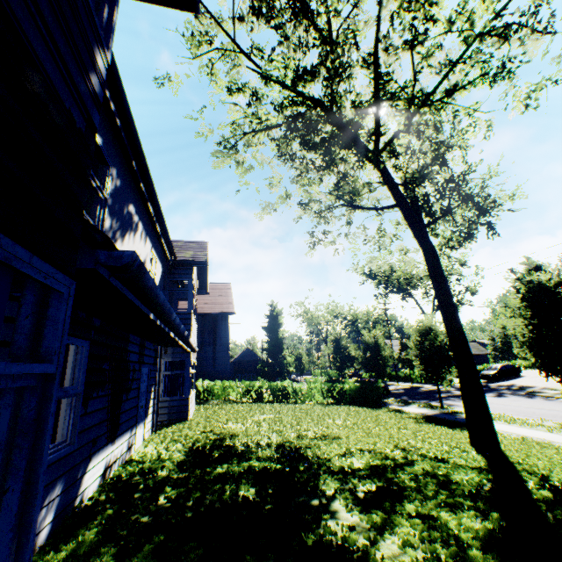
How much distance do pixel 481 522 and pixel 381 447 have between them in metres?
4.61

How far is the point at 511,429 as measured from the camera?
1273 cm

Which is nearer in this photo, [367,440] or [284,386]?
[367,440]

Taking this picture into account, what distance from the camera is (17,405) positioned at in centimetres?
146

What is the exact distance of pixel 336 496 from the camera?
4754 mm

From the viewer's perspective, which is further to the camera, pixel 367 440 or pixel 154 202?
pixel 367 440

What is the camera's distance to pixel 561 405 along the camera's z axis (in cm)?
1803

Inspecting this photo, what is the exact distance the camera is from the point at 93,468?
16.3ft

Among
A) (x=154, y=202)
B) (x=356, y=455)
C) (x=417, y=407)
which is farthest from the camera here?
(x=417, y=407)

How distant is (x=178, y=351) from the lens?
11.8 m

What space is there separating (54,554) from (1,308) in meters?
3.69

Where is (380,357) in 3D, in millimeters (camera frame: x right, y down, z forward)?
(9277, 7152, 26156)

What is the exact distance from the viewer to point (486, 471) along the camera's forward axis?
629cm

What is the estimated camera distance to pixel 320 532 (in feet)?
11.9

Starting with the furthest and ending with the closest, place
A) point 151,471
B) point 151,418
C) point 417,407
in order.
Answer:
point 417,407 > point 151,418 > point 151,471

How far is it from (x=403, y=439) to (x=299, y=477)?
20.0 feet

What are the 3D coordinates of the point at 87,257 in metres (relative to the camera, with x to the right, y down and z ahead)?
(-1.43, -0.17, 2.08)

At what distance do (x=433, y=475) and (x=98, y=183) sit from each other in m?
8.71

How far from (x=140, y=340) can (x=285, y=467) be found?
5.20 metres

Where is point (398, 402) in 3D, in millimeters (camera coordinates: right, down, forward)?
(9432, 9786, 22609)

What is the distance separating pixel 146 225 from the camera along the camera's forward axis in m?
8.66

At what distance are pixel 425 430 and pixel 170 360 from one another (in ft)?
36.9

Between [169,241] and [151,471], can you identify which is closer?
[151,471]
